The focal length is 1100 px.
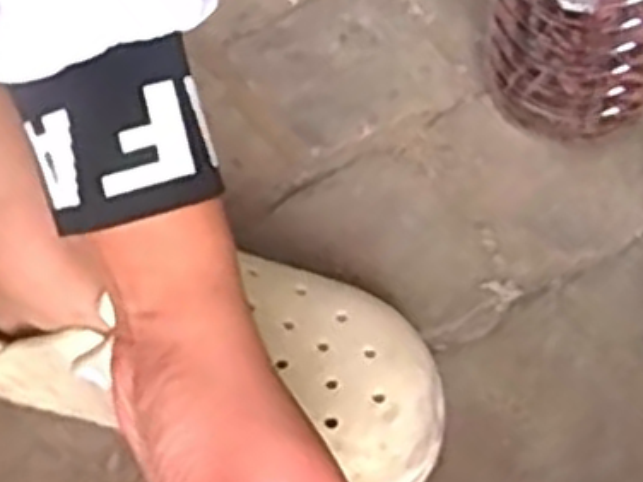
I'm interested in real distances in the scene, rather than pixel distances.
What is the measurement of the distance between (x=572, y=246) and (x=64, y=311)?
0.870ft

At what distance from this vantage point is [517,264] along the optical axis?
1.891 feet

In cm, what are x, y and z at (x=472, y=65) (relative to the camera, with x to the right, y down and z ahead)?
(8.9, -10.4, 64.5)

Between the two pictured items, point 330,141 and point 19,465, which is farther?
point 330,141

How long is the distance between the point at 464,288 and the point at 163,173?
24.9cm

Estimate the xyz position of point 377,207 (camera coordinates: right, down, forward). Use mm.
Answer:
(29, -19, 597)

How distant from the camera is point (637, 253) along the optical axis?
57.7 centimetres

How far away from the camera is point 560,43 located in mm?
547

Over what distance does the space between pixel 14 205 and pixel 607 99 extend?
31.6 cm

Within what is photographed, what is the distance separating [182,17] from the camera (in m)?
0.359

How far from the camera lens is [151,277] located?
363 mm

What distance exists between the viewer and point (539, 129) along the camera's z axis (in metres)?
0.597

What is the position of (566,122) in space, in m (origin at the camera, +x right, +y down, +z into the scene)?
(0.129, -0.064, 0.586)

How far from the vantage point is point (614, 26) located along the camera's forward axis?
537mm

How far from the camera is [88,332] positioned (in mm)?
477

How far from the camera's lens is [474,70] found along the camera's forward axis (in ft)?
2.116

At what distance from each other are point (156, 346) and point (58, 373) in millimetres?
162

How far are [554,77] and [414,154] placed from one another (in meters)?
0.092

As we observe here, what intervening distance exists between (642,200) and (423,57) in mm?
147
